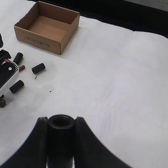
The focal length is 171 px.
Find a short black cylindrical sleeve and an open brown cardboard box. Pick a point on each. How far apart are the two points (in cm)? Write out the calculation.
Short black cylindrical sleeve: at (59, 138), depth ~ 10.0 cm
Open brown cardboard box: at (39, 40), depth ~ 46.5 cm
Offset across the image ~ 14.4 cm
Depth offset = 46.5 - 10.0 = 36.5 cm
Distance = sqrt(offset across the image**2 + depth offset**2) = sqrt(14.4**2 + 36.5**2) = 39.2 cm
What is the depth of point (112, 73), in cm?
44.5
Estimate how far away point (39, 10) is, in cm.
56.9
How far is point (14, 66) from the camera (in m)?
0.28
